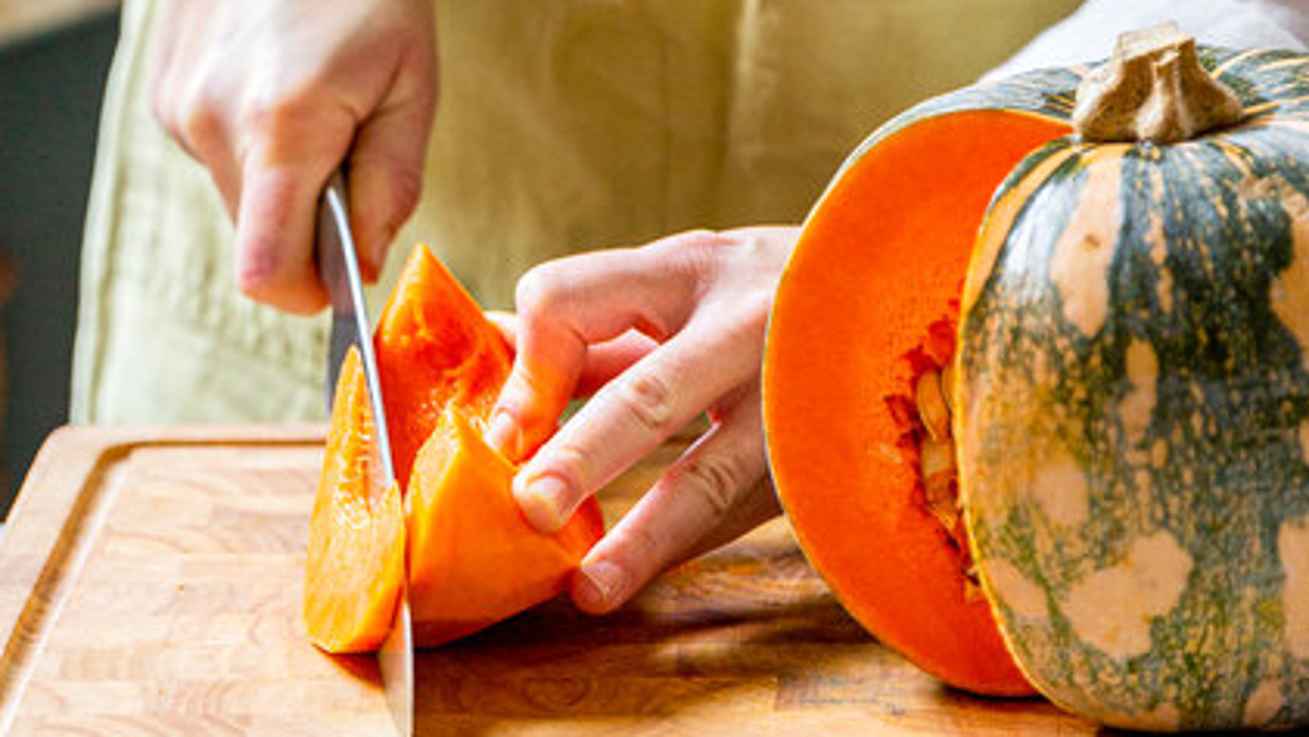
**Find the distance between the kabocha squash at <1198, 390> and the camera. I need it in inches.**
approx. 40.6 inches

